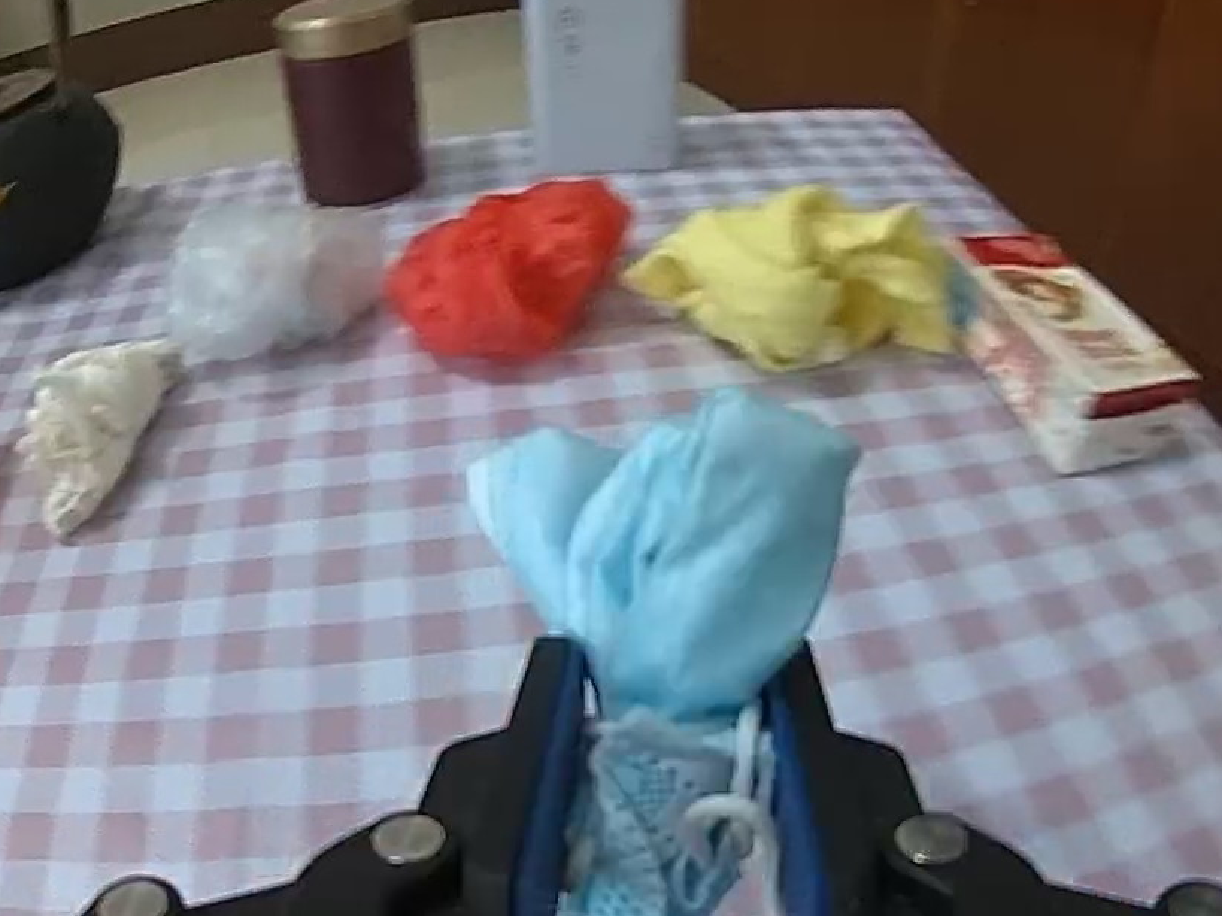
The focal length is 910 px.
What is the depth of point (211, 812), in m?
0.190
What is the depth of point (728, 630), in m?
0.102
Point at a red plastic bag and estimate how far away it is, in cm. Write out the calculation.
Position in the image: (514, 270)
Opposite edges: (475, 201), (560, 346)
Span in pixels = √((560 - 475)² + (346 - 201)²) = 168 px
Real span ≈ 6.3 cm
Depth = focal length · real span / span in pixels = 910 · 6.3 / 168 = 34.1 cm
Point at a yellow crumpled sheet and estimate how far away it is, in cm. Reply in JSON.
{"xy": [797, 278], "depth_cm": 29.8}
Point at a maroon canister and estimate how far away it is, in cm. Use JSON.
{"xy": [352, 99], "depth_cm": 40.6}
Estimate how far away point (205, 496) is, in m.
0.277
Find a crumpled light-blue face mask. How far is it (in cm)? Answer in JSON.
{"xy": [693, 554], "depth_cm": 10.5}
